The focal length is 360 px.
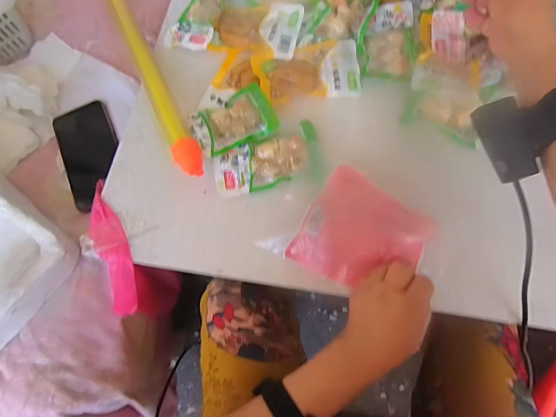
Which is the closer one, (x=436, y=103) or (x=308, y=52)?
(x=436, y=103)

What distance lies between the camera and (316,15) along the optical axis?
0.484 meters

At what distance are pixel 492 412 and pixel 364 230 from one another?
0.269 metres

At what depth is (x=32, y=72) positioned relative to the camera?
1.850 feet

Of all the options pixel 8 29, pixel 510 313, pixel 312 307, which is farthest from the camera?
pixel 312 307

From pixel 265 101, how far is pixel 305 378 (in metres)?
0.315

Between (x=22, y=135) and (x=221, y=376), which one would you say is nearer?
(x=221, y=376)

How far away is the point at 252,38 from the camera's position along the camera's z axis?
0.491m

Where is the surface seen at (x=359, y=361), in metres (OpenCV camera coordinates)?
(0.075, 0.139, 0.323)

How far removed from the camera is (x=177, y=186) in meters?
0.440

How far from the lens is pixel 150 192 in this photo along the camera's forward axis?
44.0 centimetres

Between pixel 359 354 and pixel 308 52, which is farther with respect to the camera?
pixel 308 52

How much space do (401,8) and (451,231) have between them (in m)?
0.306

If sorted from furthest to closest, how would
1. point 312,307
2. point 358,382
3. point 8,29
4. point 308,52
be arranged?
point 312,307 > point 8,29 > point 308,52 > point 358,382

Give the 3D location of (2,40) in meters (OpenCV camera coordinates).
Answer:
(-0.410, -0.250, 0.554)

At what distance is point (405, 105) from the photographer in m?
0.438

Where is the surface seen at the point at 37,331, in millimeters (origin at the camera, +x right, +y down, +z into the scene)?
(-286, 146, 442)

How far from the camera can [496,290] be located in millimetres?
383

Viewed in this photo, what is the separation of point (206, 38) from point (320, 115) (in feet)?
0.619

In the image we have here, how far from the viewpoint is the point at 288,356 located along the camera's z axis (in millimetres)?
414

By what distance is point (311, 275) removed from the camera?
1.275ft

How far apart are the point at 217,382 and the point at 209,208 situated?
19.3 centimetres

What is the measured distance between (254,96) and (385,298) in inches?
11.37
